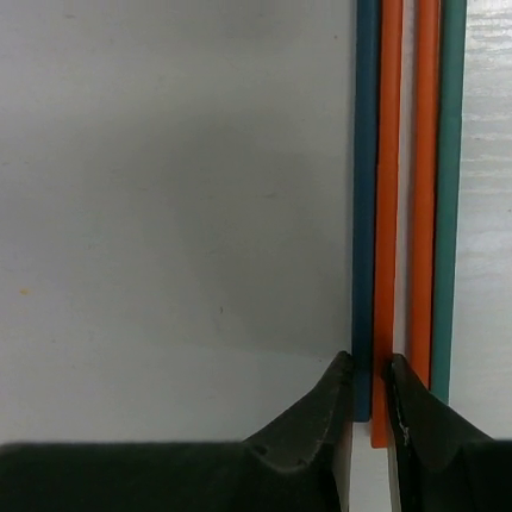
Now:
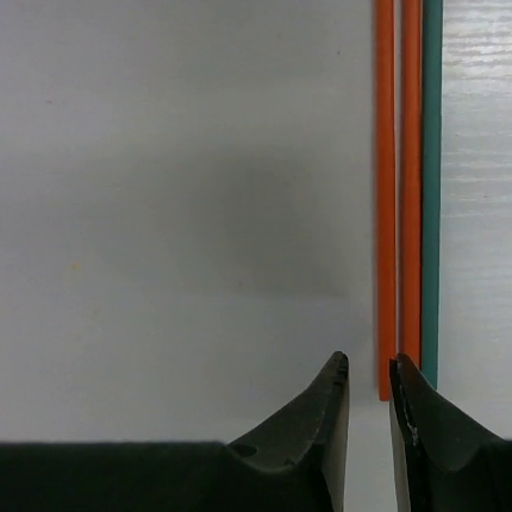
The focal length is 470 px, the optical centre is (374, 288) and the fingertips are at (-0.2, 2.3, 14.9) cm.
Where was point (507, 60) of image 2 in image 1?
out of view
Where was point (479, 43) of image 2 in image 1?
[510, 26]
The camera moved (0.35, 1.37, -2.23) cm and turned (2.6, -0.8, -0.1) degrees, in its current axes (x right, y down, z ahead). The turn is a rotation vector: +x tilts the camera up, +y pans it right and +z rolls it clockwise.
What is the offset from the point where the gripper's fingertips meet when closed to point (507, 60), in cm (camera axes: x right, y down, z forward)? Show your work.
Same point in image 1: out of view, so can't triangulate
Depth ≈ 13.5 cm
Right of the camera = (x − centre x) × depth / focal length = (507 − 374) × 13.5 / 470 = 3.8 cm
Down from the camera = (y − centre y) × depth / focal length = (60 − 288) × 13.5 / 470 = -6.5 cm
From the fingertips = (right, down, depth) − fingertips = (3.8, -6.5, 13.5) − (-0.2, 2.3, 14.9) = (4.0, -8.8, -1.4) cm
Would the fingertips close on that exact spot? no
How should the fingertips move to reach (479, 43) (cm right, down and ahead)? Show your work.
Same point in image 1: (510, 26)
Lens distortion: small
Without the rotation = (510, 26) rotated by (-2.6, 0.8, 0.1) degrees = (514, 53)
Shift in x = 514 − 479 = 35 px
Pixels from centre = 514 − 374 = 140 px
Depth = (focal length × move right − pixels from centre × move ahead) / shift = (470 × 0.35 − 140 × (-2.23)) / 35 = (164.5 − (-312.2)) / 35 = 476.7 / 35 = 13.6 cm
Right of the camera = (x − centre x) × depth / focal length = (479 − 374) × 13.6 / 470 = 3.0 cm
Down from the camera = (y − centre y) × depth / focal length = (43 − 288) × 13.6 / 470 = -7.1 cm
From the fingertips = (right, down, depth) − fingertips = (3.0, -7.1, 13.6) − (-0.2, 2.3, 14.9) = (3.2, -9.4, -1.3) cm
Would the fingertips close on that exact spot? no
